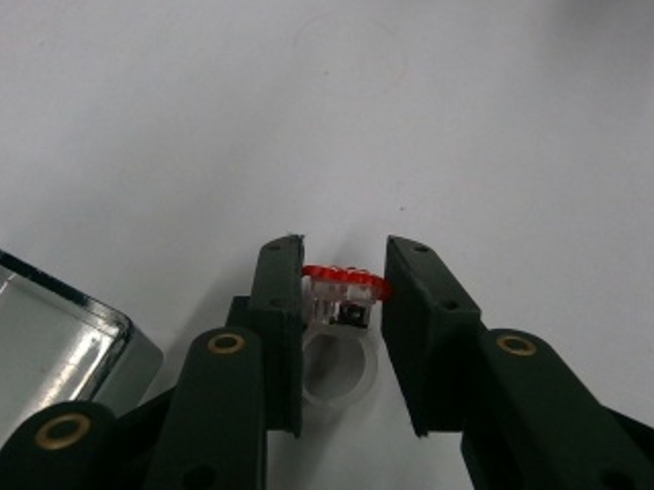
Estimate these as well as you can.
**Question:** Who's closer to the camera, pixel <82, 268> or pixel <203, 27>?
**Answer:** Pixel <82, 268>

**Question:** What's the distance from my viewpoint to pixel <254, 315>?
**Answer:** 7.3 cm

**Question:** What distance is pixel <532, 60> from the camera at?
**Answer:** 16.9 cm

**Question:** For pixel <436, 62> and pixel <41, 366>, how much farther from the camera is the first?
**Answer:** 5.8 cm

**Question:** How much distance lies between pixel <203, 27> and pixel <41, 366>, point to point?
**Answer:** 11.9 cm

